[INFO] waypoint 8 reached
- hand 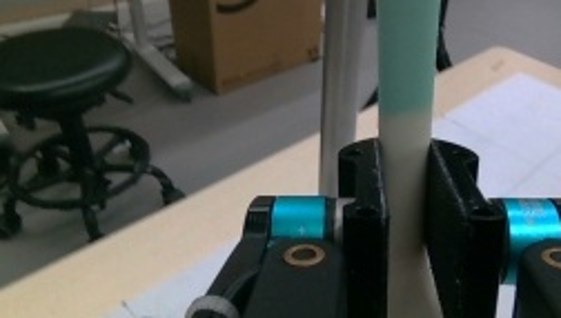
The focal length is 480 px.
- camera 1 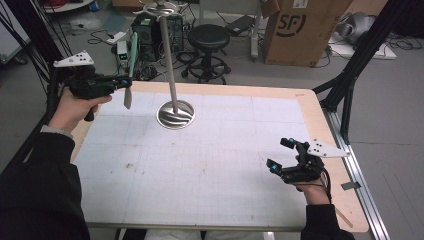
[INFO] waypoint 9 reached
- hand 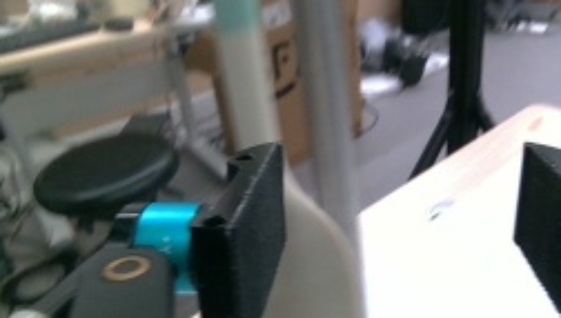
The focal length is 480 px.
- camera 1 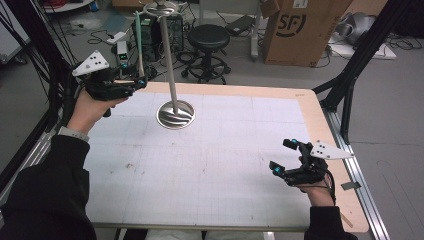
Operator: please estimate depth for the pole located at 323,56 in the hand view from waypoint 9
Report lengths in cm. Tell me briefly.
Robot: The depth is 18 cm.
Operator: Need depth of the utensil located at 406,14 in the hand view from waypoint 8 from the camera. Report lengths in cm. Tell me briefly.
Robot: Roughly 8 cm from the viewpoint.
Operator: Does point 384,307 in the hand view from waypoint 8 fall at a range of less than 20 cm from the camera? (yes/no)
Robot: Yes
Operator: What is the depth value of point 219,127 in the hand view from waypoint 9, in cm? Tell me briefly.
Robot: Around 239 cm.
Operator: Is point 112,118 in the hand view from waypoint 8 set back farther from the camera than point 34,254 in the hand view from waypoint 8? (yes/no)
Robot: Yes
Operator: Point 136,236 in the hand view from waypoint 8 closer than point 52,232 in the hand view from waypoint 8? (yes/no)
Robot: Yes
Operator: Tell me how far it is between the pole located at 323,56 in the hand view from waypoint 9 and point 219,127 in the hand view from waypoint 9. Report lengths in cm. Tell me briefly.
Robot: 224 cm or so.
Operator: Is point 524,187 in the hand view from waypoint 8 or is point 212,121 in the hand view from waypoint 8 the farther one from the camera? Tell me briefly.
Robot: My answer is point 212,121 in the hand view from waypoint 8.
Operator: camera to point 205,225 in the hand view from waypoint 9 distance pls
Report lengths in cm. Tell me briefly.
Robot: Estimated at 8 cm.
